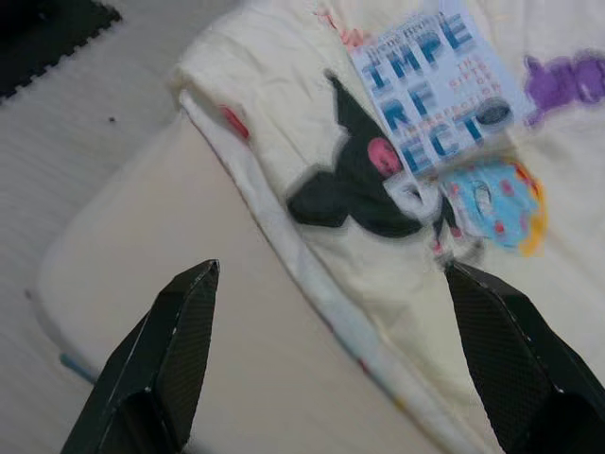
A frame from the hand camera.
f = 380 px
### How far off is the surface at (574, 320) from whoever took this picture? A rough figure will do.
326 mm

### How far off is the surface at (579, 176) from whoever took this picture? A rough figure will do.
402 mm

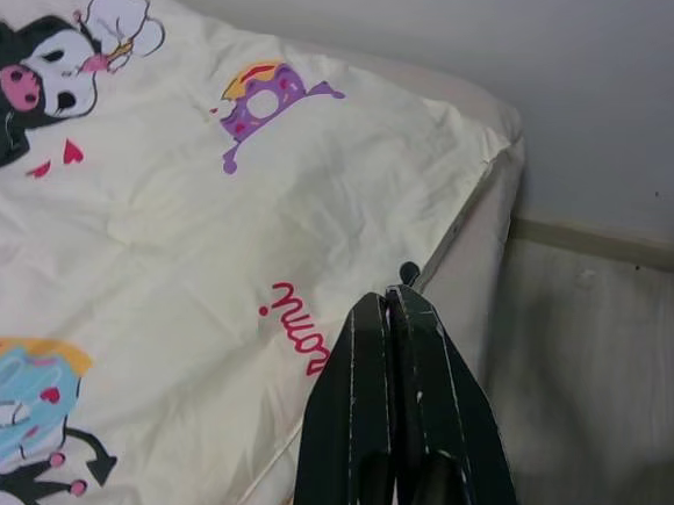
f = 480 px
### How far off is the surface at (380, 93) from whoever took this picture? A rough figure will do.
417 mm

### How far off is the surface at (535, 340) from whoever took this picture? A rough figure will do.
794 mm

